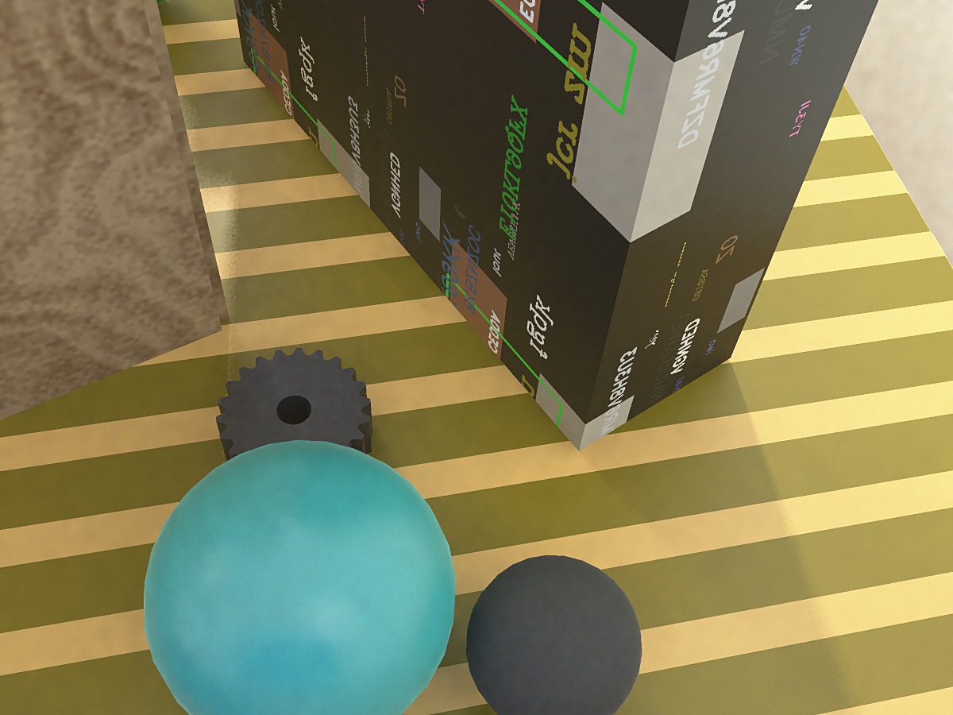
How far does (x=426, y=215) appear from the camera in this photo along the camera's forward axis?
31.1 centimetres

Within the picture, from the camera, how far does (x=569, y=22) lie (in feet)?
0.68

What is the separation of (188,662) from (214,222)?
0.17 metres

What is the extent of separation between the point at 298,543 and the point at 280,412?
0.09 meters

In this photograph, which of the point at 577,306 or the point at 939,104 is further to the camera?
the point at 939,104

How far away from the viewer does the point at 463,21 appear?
24.2 cm

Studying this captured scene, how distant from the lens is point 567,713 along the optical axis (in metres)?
0.23

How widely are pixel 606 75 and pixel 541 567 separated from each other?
0.348 feet

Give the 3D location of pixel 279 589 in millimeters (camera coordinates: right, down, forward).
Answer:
(-37, 44, 203)

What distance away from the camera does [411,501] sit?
227 millimetres

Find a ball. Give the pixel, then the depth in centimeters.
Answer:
(299,587), 20.3 centimeters

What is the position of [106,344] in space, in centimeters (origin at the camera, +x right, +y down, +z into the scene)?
(-10.1, -0.4, 29.5)

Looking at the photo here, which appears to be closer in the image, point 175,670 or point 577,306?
point 175,670

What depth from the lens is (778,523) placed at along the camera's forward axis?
0.946ft

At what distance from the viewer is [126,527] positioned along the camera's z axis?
279mm

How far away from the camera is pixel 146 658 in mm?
259

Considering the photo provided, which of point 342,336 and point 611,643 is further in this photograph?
point 342,336

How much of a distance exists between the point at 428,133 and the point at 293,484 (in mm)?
112
